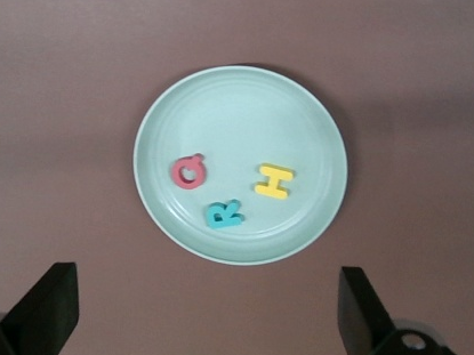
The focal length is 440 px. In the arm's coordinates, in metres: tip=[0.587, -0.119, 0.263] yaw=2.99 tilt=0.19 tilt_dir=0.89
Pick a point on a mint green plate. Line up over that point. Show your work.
Mint green plate: pixel (246, 117)
Spot straight below the gripper: (252, 117)
Offset right in the image: about -0.006 m
Offset up in the image: about 0.001 m
Image right, in the arm's axes = (cos(yaw), sin(yaw)) = (cos(2.99), sin(2.99)) = (-0.989, 0.151)
Image up, in the arm's axes = (-sin(yaw), cos(yaw)) = (-0.151, -0.989)
Move = offset right * image right + offset up * image up = -0.006 * (-0.989, 0.151) + 0.001 * (-0.151, -0.989) = (0.006, -0.002) m
Target = tip + move = (0.587, -0.119) + (0.006, -0.002) = (0.593, -0.121) m
Length of the move = sqrt(0.006^2 + (-0.002)^2) = 0.006 m
Lined up before moving (within 0.02 m)? 0.006 < 0.02, so yes
